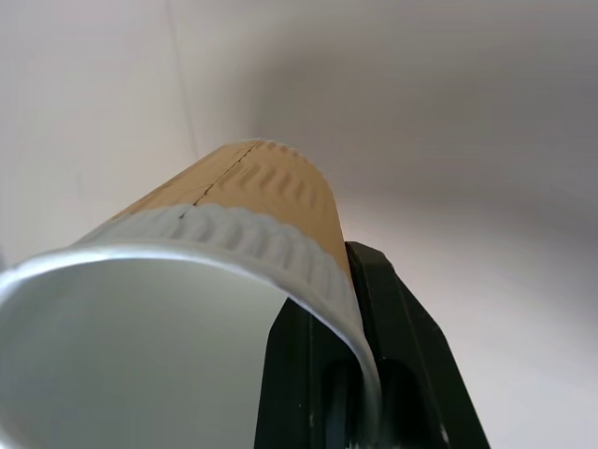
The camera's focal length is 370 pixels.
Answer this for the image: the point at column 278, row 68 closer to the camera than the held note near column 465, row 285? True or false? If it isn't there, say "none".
none
i need the depth for the point at column 384, row 388
Reply in plain English.
The picture puts the point at column 384, row 388 at a depth of 59 millimeters.
